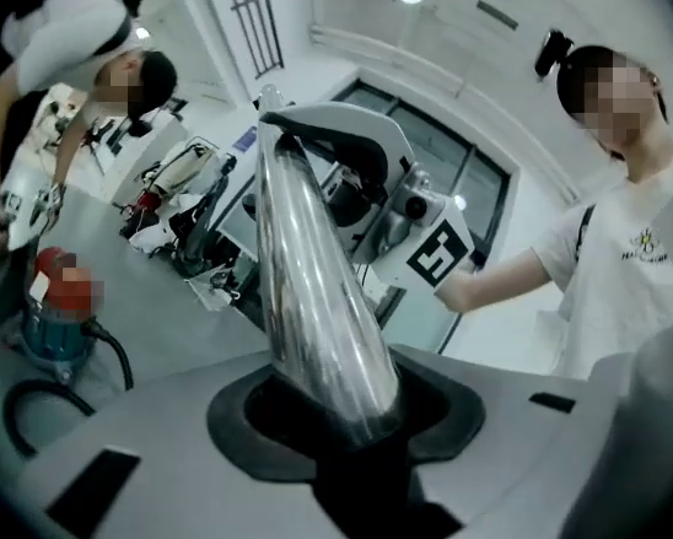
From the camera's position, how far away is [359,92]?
2793 mm

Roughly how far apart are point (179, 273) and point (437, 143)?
4529 mm

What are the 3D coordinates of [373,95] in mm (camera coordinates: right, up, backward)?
(728, 3495, -2783)

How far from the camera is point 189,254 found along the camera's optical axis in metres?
1.939

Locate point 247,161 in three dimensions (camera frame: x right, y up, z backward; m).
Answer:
(-1.263, 1.489, -2.222)

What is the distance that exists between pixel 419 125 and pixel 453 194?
152.5 cm

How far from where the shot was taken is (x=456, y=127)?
249.0 centimetres

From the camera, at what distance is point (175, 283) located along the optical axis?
1.704 metres

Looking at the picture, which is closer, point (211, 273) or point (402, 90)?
point (211, 273)

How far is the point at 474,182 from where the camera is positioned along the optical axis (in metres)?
2.614

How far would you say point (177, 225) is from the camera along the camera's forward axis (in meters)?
1.760

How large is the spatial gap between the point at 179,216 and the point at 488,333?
4171mm

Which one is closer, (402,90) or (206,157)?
(206,157)

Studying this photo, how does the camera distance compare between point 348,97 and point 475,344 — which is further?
point 348,97

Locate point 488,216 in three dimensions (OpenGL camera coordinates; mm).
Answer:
(2614, 872, -2567)

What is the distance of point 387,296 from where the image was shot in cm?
236.8

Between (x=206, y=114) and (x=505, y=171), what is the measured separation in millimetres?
5673

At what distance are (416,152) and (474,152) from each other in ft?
4.045

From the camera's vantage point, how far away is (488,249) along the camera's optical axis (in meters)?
2.381

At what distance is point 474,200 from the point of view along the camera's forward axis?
2590mm

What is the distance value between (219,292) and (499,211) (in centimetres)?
455.0
